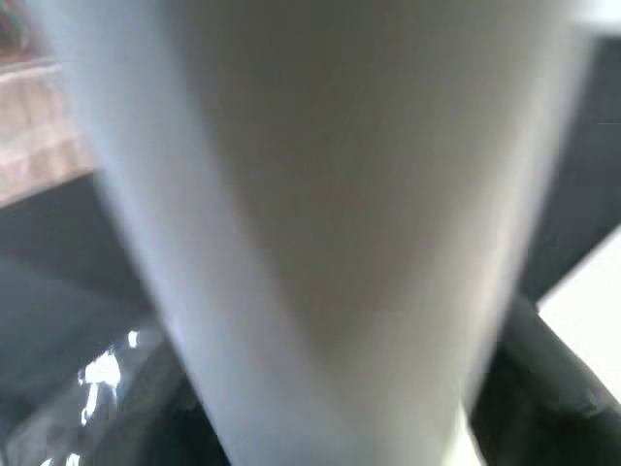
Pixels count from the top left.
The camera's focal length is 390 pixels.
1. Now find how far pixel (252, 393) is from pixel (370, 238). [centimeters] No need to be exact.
Best guess: 3 centimeters.
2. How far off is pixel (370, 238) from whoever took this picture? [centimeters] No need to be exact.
5 centimeters, roughly.
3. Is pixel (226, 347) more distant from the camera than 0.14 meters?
no
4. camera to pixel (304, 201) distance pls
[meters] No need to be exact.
Close to 0.05 meters.
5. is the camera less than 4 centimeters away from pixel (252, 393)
no
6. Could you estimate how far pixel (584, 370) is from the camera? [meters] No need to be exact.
0.06 meters or so.
